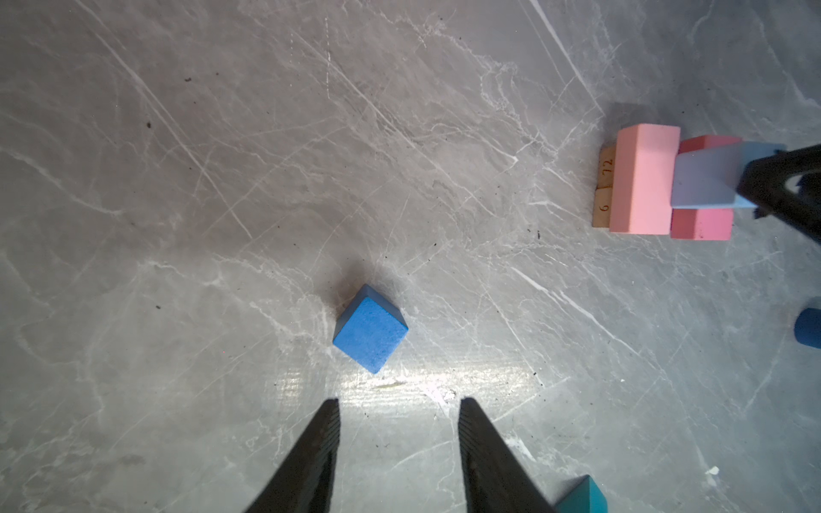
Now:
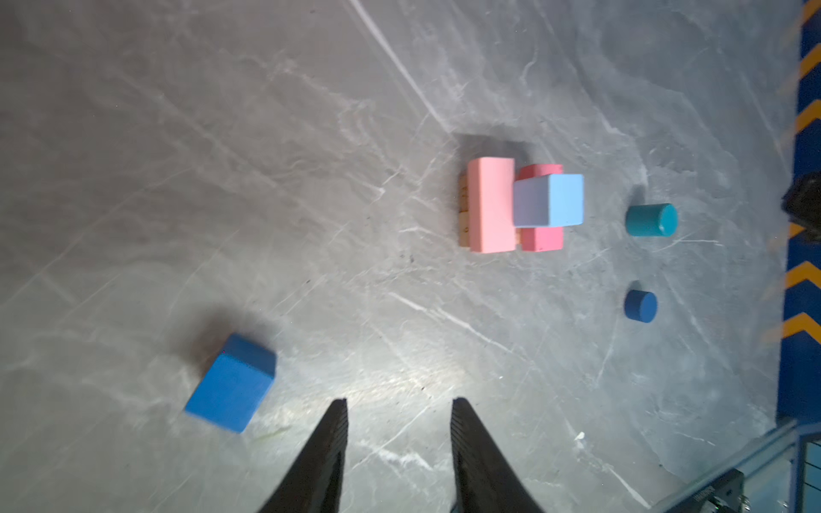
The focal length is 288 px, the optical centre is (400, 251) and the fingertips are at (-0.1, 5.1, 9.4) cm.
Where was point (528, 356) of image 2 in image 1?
[658, 364]
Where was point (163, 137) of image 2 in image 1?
[327, 96]
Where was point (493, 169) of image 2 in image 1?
[653, 138]
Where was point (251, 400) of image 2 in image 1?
[386, 345]
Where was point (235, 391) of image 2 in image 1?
[375, 334]
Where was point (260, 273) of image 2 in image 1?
[393, 231]
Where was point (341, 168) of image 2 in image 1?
[478, 133]
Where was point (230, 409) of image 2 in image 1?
[369, 350]
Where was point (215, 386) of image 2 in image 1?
[359, 326]
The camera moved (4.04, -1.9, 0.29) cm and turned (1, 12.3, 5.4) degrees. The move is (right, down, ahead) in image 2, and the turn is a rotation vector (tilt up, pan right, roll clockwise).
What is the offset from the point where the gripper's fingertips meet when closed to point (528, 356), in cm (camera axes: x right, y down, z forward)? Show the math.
In image 1: (658, 364)
Lens distortion: small
With the camera's turn undone = (658, 364) rotated by (-1, -12.3, -5.4) degrees = (572, 334)
Shift in x = 572 - 528 = 44 px
Pixels from centre = 572 - 400 = 172 px
Depth = (focal length · move right - pixels from centre · move ahead) / shift = (288 · 4.04 - 172 · 0.29) / 44 = (1163.52 - 49.88) / 44 = 1113.64 / 44 = 25.3 cm
Right of the camera ≈ 11.3 cm
Down from the camera ≈ 8.6 cm
Offset = (right, down, depth) - fingertips = (11.3, 8.6, 25.3) - (-0.1, 5.1, 9.4) = (11.4, 3.5, 15.9) cm
Would closing now pinch that exact spot? no
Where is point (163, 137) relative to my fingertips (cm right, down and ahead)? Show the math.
In image 1: (327, 96)
Lens distortion: small
With the camera's turn undone = (327, 96) rotated by (-1, -12.3, -5.4) degrees = (242, 100)
Shift in x = 242 - 163 = 79 px
Pixels from centre = 242 - 400 = -158 px
Depth = (focal length · move right - pixels from centre · move ahead) / shift = (288 · 4.04 - (-158) · 0.29) / 79 = (1163.52 - (-45.82)) / 79 = 1209.34 / 79 = 15.3 cm
Right of the camera ≈ -12.6 cm
Down from the camera ≈ -5.7 cm
Offset = (right, down, depth) - fingertips = (-12.6, -5.7, 15.3) - (-0.1, 5.1, 9.4) = (-12.5, -10.8, 5.9) cm
Would closing now pinch that exact spot? no
